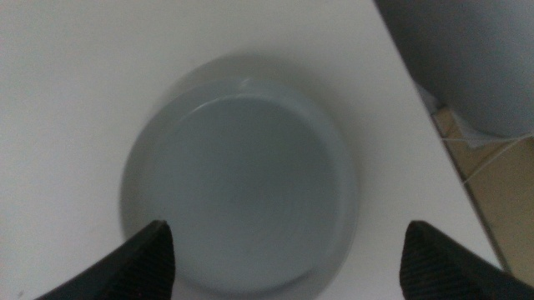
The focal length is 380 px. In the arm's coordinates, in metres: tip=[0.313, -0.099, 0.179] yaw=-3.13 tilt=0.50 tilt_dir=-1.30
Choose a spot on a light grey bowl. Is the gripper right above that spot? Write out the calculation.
Light grey bowl: pixel (238, 183)
Going straight down, the gripper lands at: (307, 223)
Error right in the picture: about -0.054 m
Error up in the picture: about 0.031 m
Picture right, in the arm's axes = (cos(yaw), sin(yaw)) = (cos(-3.13), sin(-3.13)) = (-1.000, -0.012)
Picture up, in the arm's axes = (-sin(yaw), cos(yaw)) = (0.012, -1.000)
Move = error right * picture right + error up * picture up = -0.054 * (-1.000, -0.012) + 0.031 * (0.012, -1.000) = (0.054, -0.030) m
Target = tip + move = (0.313, -0.099) + (0.054, -0.030) = (0.367, -0.129) m
Distance to move = sqrt(0.054^2 + (-0.030)^2) = 0.062 m
Lined up (within 0.02 m)? 0.062 >= 0.02, so no
